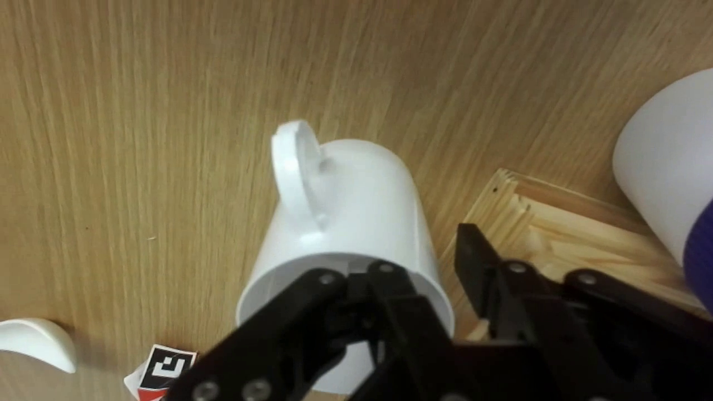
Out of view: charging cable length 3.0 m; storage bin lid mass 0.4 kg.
Give me the depth of the wooden crate at [579, 240]. (Unit: centimeters)

15.9

distance camera the point at [300, 114]
(Unit: centimeters)

17.6

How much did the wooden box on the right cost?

Can't tell from the photo.

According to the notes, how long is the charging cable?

3.0 m

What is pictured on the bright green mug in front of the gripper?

The mug in front of the gripper is plain white, not bright green.

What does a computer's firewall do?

It monitors network traffic and blocks connections that its rules don't allow.

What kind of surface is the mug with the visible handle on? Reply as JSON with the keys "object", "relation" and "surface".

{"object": "mug", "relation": "on", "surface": "wood-grain surface"}

